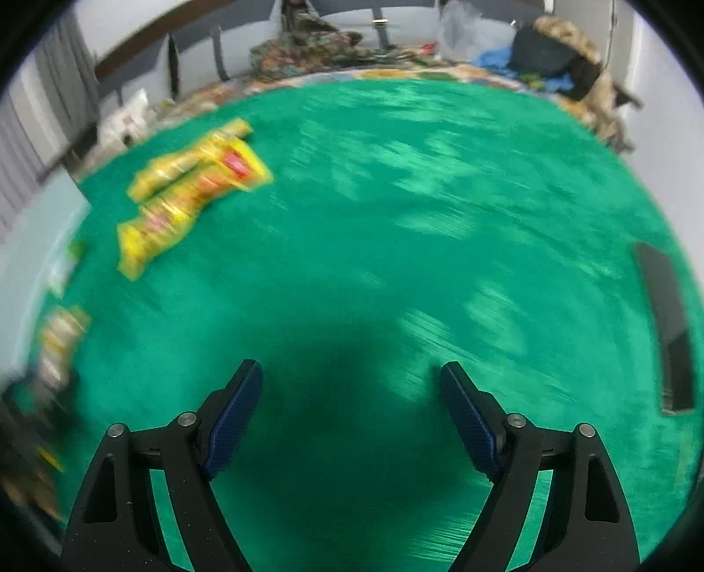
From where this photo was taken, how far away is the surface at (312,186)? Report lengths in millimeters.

205 mm.

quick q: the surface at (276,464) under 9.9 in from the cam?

Yes.

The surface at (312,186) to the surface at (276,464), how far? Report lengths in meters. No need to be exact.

0.19 m.

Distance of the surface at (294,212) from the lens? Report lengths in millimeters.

190 mm.

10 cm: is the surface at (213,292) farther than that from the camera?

Yes.

